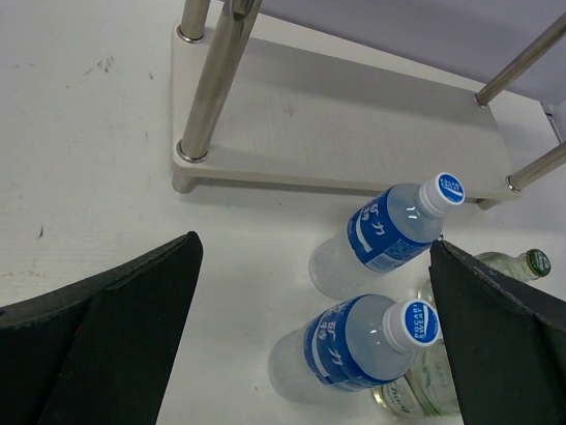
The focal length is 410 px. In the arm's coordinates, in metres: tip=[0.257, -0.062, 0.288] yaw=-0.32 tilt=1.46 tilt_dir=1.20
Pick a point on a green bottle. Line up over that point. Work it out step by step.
Green bottle: at (424, 393)
Where the gripper would land: (188, 368)
Error right in the image ≈ 0.194 m
Error up in the image ≈ -0.017 m
Image right, in the arm's axes = (cos(yaw), sin(yaw)) = (cos(-0.32), sin(-0.32)) = (0.949, -0.315)
Image up, in the arm's axes = (-sin(yaw), cos(yaw)) = (0.315, 0.949)
Move = error right × image right + error up × image up = 0.194 × (0.949, -0.315) + (-0.017) × (0.315, 0.949) = (0.179, -0.077) m
Target = tip + move = (0.257, -0.062) + (0.179, -0.077) = (0.436, -0.139) m
Distance to move = √(0.179² + (-0.077)²) = 0.195 m
Lined up before the move (within 0.02 m)? 0.195 ≥ 0.02, so no
